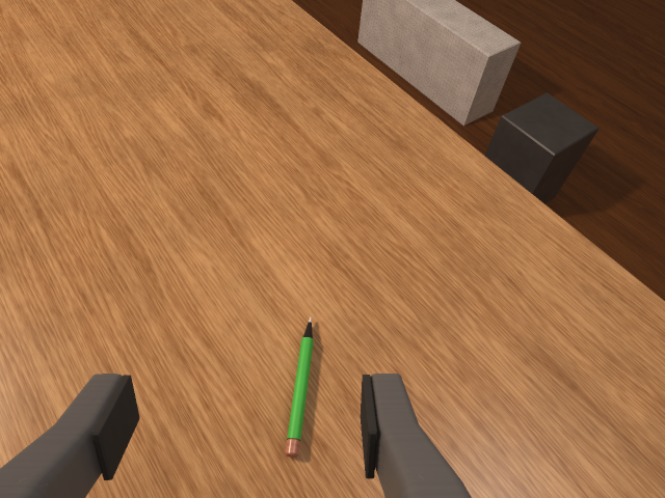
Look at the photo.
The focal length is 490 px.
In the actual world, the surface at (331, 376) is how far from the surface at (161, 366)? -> 12.8 centimeters.
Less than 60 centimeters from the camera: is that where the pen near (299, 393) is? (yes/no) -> Yes.
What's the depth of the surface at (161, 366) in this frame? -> 37.0 centimeters.
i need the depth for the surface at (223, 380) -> 36.7 centimeters.
